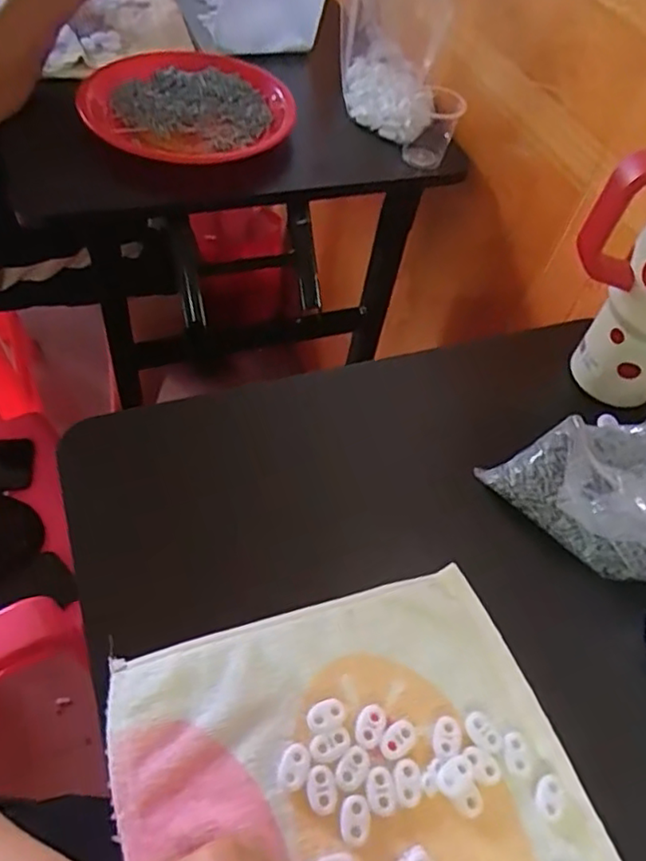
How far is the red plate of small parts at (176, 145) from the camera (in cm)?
71.7
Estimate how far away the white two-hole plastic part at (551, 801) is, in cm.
32.8
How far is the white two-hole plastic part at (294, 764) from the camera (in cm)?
32.4
